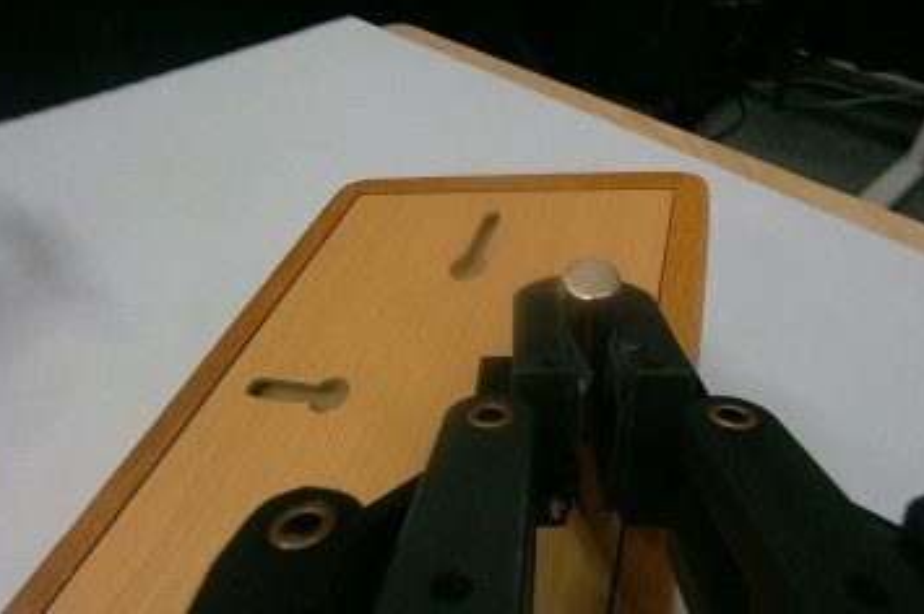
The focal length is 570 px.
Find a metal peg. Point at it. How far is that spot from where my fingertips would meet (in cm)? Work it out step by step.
Where the fingertips would meet: at (567, 334), depth ~ 11.2 cm
Metal peg: at (592, 279), depth ~ 10.1 cm
Forward = object depth - fingertip depth = 10.1 - 11.2 = -1.1 cm
Right of the fingertips ~ 0.4 cm
Down from the fingertips ~ -1.0 cm
Distance = sqrt(forward**2 + right**2 + down**2) = sqrt((-1.1)**2 + 0.4**2 + (-1.0)**2) = 1.5 cm
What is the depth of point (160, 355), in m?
0.27
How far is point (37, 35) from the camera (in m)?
0.62
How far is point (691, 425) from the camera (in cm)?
6.9
